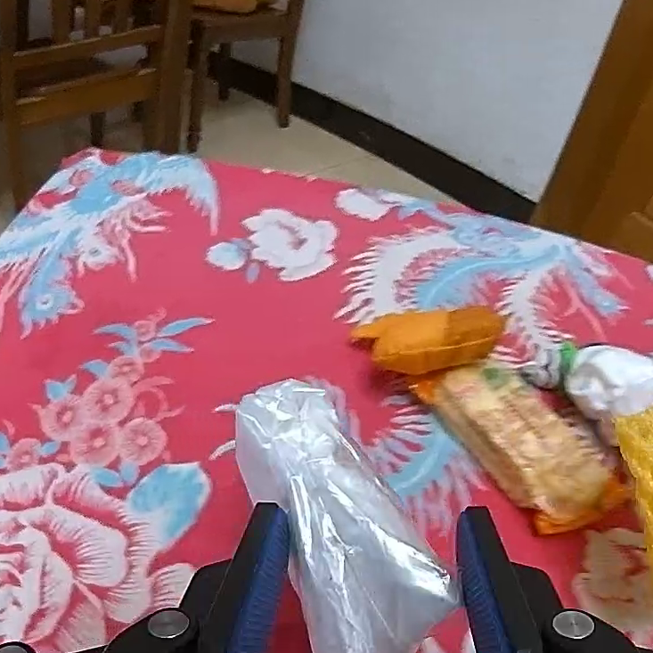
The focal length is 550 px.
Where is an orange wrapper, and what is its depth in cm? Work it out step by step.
Location: (429, 338)
Edges: (373, 347), (500, 335)
Apparent size = √((500 − 373)² + (347 − 335)²) = 128 px
True size ≈ 5.7 cm
Depth = focal length × true size ÷ apparent size = 550 × 5.7 ÷ 128 = 24.5 cm
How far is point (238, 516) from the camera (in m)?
0.199
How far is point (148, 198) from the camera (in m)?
0.329
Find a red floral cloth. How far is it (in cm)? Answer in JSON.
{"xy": [50, 481], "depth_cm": 18.6}
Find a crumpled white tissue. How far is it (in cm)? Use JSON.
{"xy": [623, 376], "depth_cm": 25.4}
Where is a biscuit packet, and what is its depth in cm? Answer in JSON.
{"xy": [524, 436], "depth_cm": 23.4}
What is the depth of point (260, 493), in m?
0.124
